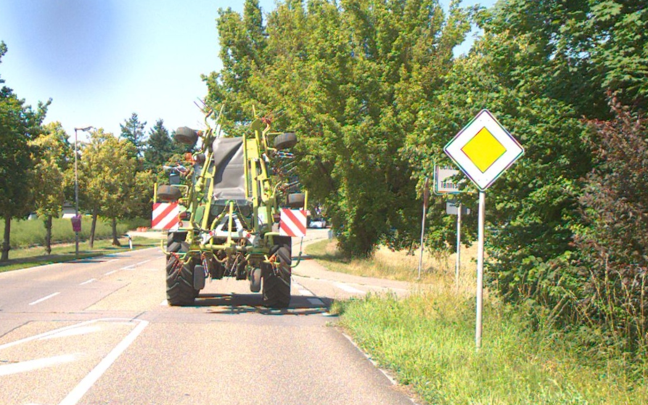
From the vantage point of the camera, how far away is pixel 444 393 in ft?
27.5

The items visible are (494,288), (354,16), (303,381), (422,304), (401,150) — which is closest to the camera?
(303,381)

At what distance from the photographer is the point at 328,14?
149ft

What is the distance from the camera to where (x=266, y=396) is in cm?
886

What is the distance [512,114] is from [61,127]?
5695cm

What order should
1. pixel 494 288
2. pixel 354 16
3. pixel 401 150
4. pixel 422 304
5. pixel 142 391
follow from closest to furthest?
pixel 142 391
pixel 494 288
pixel 422 304
pixel 401 150
pixel 354 16

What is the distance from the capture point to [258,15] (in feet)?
157

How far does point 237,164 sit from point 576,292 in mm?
6308

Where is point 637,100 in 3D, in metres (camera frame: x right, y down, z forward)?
(2.96, -0.92, 9.73)

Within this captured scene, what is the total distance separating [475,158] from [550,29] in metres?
2.16

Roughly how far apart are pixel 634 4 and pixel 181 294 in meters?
9.06

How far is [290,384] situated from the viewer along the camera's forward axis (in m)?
9.52

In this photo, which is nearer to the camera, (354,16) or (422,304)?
(422,304)

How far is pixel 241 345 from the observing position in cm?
1245

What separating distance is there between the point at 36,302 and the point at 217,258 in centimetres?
440

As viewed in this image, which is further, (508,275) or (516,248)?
(516,248)

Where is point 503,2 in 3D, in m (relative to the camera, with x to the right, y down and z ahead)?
(2.23, -2.37, 12.67)

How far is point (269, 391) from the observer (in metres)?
9.08

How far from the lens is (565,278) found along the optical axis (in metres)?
11.3

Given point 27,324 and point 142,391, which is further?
point 27,324

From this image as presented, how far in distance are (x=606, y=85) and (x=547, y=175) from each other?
197 centimetres

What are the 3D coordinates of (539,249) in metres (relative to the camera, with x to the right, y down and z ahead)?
(2.67, 0.56, 12.61)

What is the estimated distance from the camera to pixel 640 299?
10.1 m
